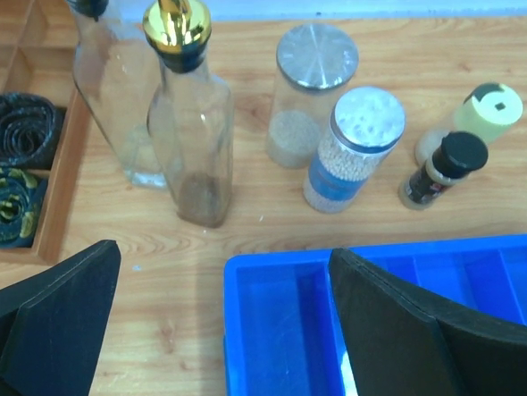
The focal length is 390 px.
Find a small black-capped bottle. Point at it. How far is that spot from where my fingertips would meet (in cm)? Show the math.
Where the fingertips would meet: pixel (222, 254), depth ≈ 14.9 cm
Small black-capped bottle: pixel (458, 157), depth ≈ 34.0 cm
Forward = object depth − fingertip depth = 34.0 − 14.9 = 19.1 cm
Right of the fingertips ≈ 20.9 cm
Down from the fingertips ≈ -6.1 cm
Total distance = √(forward² + right² + down²) = √(19.1² + 20.9² + (-6.1)²) = 29.0 cm
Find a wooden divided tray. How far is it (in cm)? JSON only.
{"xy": [5, 54], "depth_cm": 48.2}
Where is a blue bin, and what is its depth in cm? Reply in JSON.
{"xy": [522, 277], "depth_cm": 40.0}
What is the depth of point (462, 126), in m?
0.374
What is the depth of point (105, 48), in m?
0.258
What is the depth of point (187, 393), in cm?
36.9
